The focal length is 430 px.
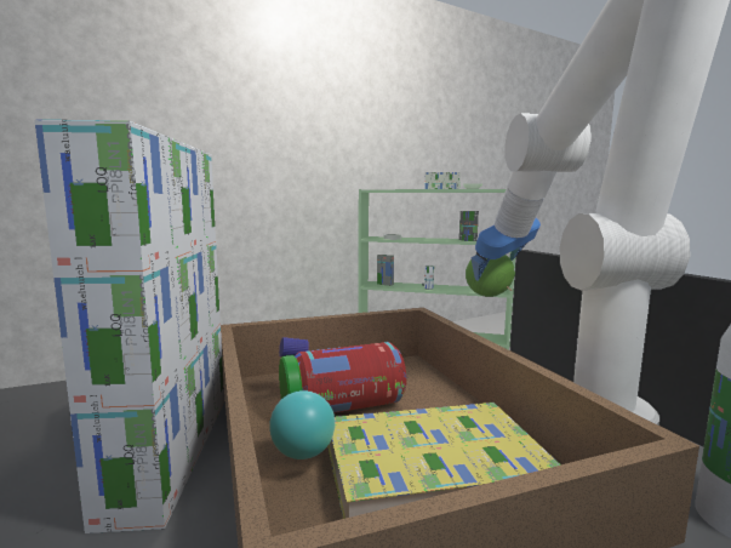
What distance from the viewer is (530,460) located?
0.349 meters

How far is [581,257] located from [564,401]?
136 mm

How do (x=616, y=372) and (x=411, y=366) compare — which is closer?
(x=616, y=372)

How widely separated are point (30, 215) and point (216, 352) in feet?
7.468

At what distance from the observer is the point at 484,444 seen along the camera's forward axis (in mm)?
371

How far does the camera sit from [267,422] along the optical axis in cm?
45.7

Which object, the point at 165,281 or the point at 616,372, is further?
the point at 616,372

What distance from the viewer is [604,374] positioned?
0.416m

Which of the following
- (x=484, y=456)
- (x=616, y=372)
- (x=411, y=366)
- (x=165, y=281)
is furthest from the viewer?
(x=411, y=366)

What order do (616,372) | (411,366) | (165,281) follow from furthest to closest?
(411,366) > (616,372) > (165,281)

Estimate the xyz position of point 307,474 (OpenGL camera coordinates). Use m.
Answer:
(-0.051, -0.175, -0.371)

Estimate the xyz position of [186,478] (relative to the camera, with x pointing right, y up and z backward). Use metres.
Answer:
(-0.153, -0.174, -0.360)

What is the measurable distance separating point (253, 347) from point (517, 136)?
44.6 centimetres

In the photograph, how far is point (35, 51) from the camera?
204.0cm

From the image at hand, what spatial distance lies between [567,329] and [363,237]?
1764mm

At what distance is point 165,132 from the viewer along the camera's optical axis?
2.381 m

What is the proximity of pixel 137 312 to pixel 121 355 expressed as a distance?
0.107 ft

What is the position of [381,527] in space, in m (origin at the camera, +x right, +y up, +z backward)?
(0.008, -0.129, -0.217)

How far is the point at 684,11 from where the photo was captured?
0.323 metres

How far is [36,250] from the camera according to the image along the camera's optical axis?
2.156 metres

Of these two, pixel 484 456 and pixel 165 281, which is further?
pixel 484 456

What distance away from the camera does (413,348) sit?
655mm

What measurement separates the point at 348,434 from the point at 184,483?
0.143m
